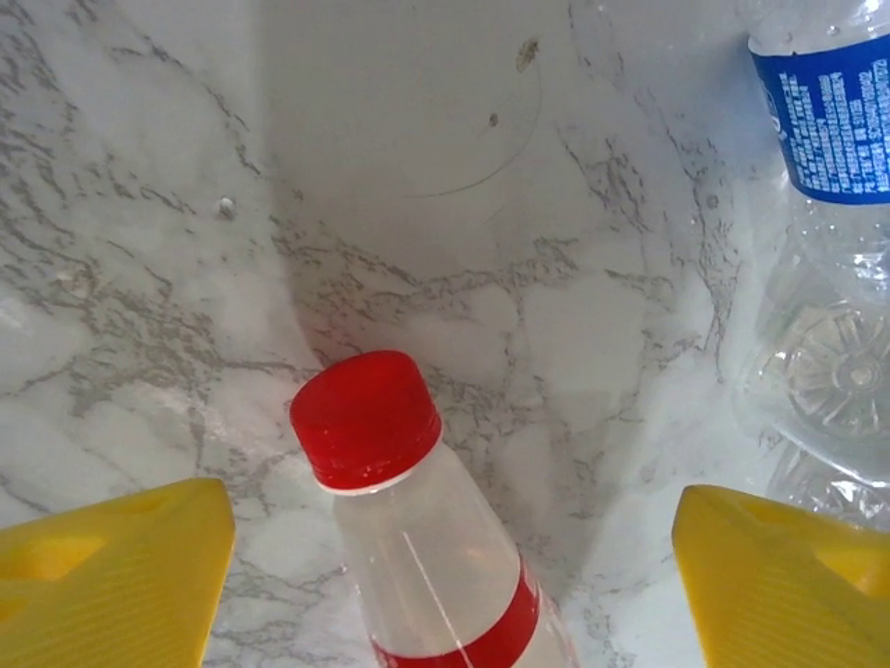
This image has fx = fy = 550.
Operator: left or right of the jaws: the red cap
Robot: left
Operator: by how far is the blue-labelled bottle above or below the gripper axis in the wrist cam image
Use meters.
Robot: up 0.052 m
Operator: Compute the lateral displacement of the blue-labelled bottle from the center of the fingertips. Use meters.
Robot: right 0.088 m
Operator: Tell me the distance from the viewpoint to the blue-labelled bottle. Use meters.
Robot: 0.126 m
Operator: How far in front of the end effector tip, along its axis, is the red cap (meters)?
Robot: 0.019 m
